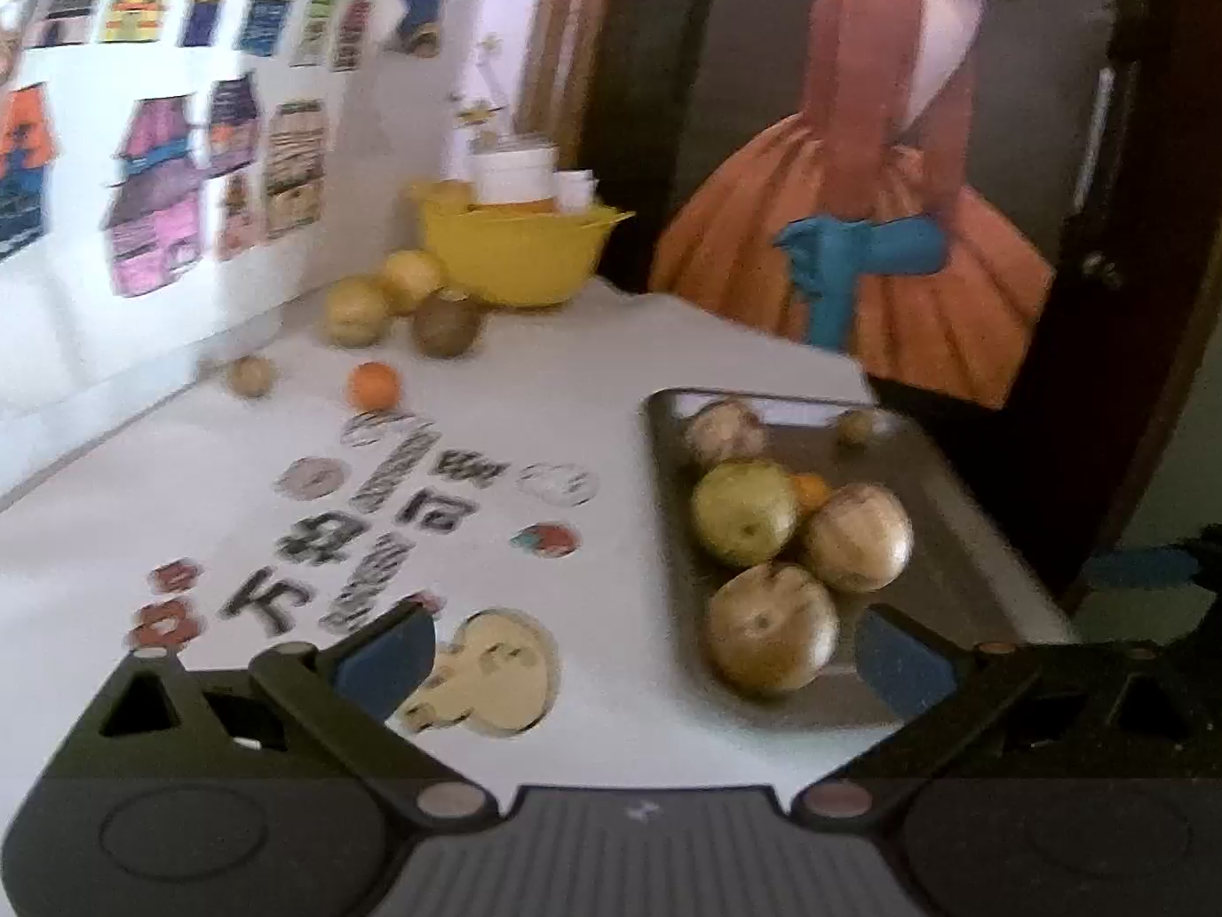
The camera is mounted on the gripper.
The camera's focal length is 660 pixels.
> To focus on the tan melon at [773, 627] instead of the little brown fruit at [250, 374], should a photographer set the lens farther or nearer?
nearer
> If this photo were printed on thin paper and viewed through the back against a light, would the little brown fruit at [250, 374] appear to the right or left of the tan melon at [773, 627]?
right
